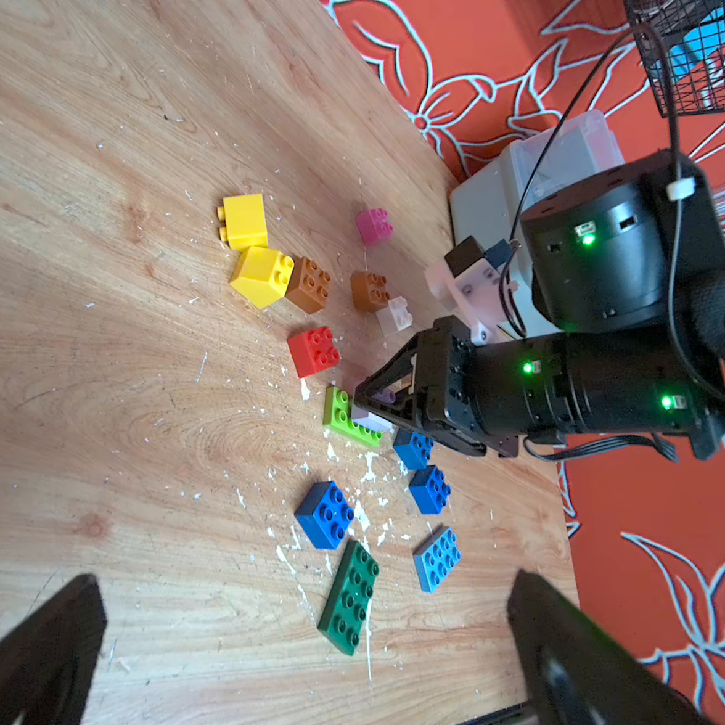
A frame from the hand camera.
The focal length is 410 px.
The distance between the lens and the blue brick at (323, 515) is 290 mm.
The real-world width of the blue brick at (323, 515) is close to 37 mm.
